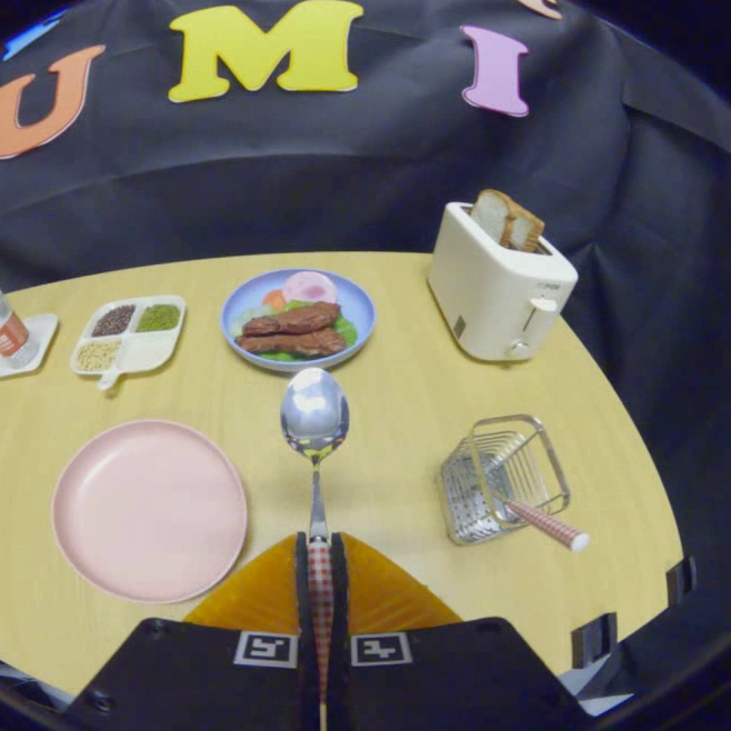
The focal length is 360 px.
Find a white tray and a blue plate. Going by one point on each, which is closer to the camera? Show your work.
White tray: at (149, 347), depth ~ 42.4 cm
Blue plate: at (356, 306), depth ~ 49.5 cm
Compare the depths: 42.4 < 49.5
Closer to the camera: white tray
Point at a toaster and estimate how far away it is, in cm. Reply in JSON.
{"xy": [499, 286], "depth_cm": 35.5}
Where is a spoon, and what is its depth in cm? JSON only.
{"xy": [317, 406], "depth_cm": 17.5}
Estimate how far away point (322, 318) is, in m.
0.435
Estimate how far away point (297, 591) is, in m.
0.092
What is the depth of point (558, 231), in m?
0.669
